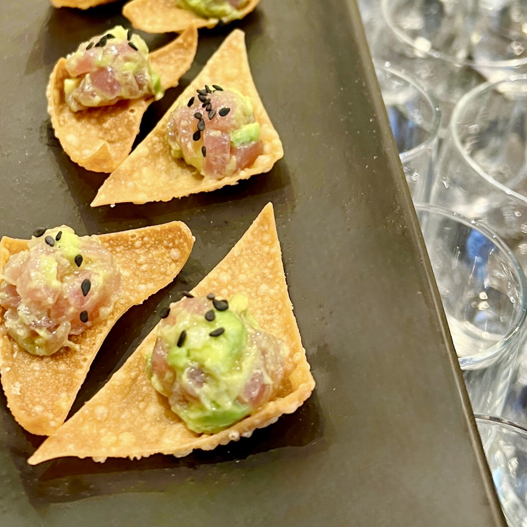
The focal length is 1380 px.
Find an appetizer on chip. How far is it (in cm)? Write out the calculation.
Position in the image: (202, 366)
Edges: (29, 462), (286, 291)
Span in the image = √((286 − 29)² + (462 − 291)²) = 309 px
True span ≈ 7.3 cm
Distance from the camera = focal length × true span ÷ span in the image = 1380 × 7.3 ÷ 309 = 32.6 cm
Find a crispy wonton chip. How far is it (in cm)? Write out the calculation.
Position in the image: (150, 412)
Edges: (29, 462), (286, 285)
Span in the image = √((286 − 29)² + (462 − 285)²) = 312 px
True span ≈ 7.4 cm
Distance from the camera = focal length × true span ÷ span in the image = 1380 × 7.4 ÷ 312 = 32.7 cm
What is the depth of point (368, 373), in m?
0.335
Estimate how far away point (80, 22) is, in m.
0.457
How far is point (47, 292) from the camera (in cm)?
33.3
